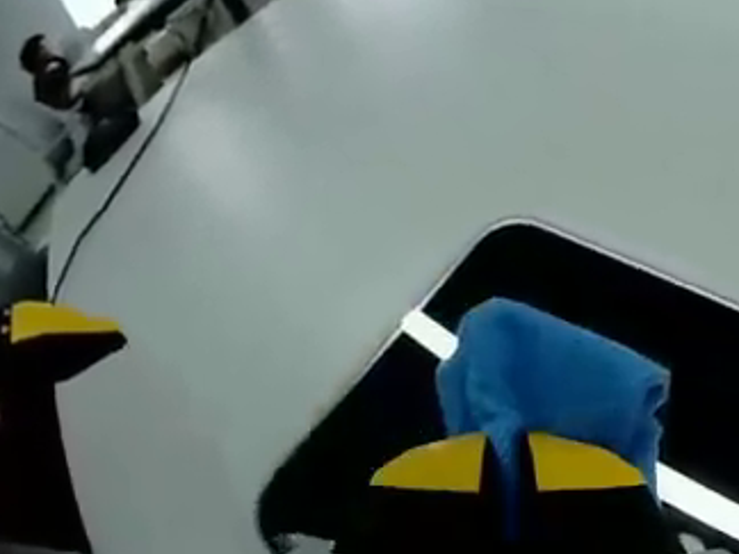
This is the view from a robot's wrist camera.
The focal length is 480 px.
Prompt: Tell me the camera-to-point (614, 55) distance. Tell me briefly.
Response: It's about 0.221 m away.

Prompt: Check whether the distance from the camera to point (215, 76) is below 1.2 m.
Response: yes

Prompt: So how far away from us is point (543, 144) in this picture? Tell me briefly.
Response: The camera is 0.207 m from point (543, 144).

